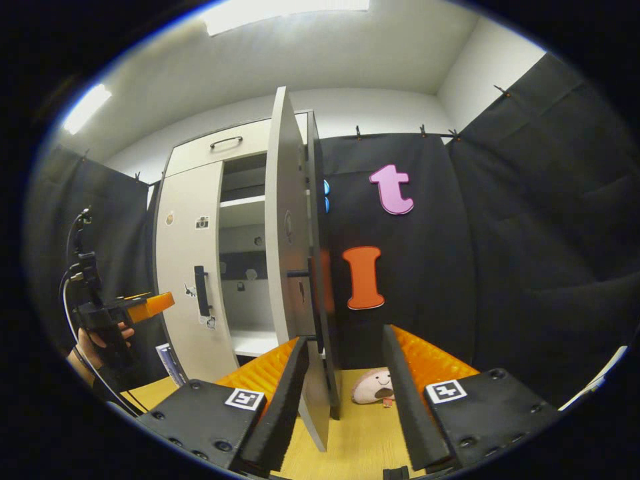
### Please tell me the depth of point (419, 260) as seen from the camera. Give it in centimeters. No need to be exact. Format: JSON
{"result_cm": 77}

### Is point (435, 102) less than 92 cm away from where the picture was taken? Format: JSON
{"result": false}

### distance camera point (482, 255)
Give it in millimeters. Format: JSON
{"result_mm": 662}

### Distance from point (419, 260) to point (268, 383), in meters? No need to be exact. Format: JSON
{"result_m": 0.80}

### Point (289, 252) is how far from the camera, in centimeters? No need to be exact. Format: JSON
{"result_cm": 27}

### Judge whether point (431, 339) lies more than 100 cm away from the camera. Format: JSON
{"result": false}

